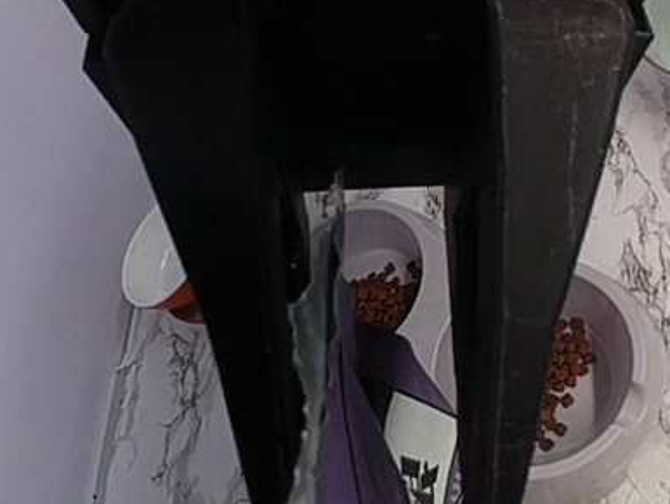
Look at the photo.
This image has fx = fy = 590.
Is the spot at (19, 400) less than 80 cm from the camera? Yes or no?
yes

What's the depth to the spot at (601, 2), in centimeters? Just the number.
6.7

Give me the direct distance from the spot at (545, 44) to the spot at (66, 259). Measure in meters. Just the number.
0.611

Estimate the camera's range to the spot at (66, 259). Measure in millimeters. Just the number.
590

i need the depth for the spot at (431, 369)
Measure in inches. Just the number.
13.8

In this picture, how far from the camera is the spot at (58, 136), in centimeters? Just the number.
60.7

